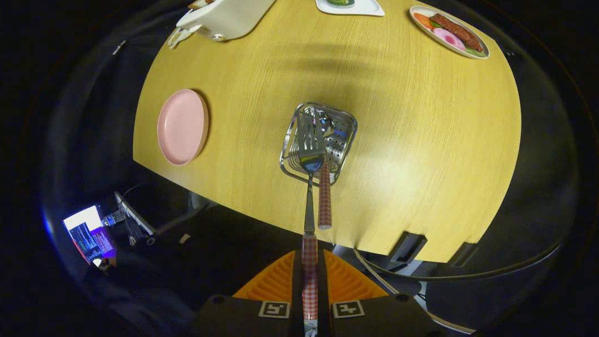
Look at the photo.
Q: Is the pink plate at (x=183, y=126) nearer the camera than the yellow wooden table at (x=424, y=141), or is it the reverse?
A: the yellow wooden table
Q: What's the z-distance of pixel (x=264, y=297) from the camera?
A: 7.2 centimetres
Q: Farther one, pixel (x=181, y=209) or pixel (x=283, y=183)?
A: pixel (x=181, y=209)
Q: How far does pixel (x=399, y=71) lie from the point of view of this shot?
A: 22.9 centimetres
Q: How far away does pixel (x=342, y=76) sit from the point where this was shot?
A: 26.8 centimetres
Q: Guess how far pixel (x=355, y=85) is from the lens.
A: 26.3 centimetres
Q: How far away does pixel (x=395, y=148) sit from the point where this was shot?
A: 26.1 centimetres
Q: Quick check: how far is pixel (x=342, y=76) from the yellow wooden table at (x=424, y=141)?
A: 18.2 centimetres
